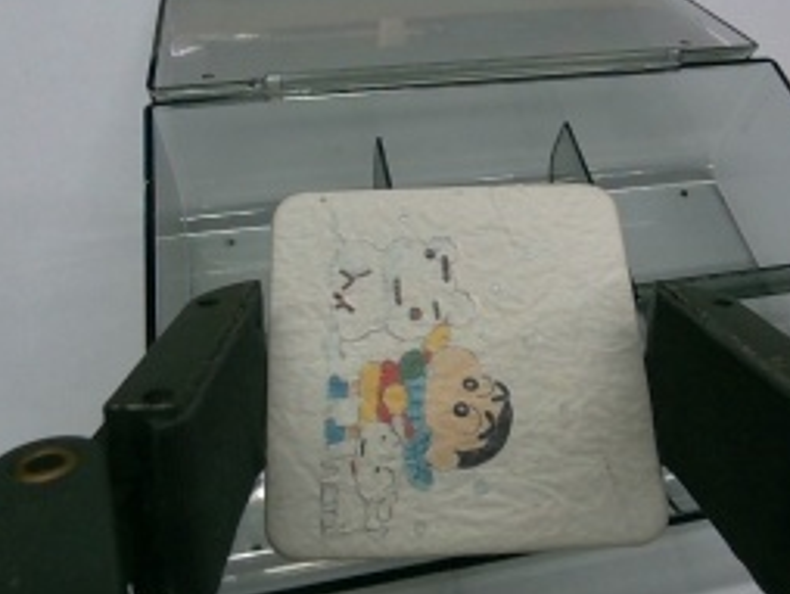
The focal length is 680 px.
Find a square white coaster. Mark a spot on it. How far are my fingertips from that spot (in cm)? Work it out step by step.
Where the fingertips would meet: pixel (459, 328), depth ≈ 11.4 cm
Square white coaster: pixel (461, 418), depth ≈ 9.1 cm
Forward = object depth − fingertip depth = 9.1 − 11.4 = -2.3 cm
Right of the fingertips ≈ -0.1 cm
Down from the fingertips ≈ 1.1 cm
Straight-line distance = √(forward² + right² + down²) = √((-2.3)² + (-0.1)² + 1.1²) = 2.6 cm
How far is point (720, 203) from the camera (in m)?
0.228
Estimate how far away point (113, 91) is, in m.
0.234
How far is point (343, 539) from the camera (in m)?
0.086
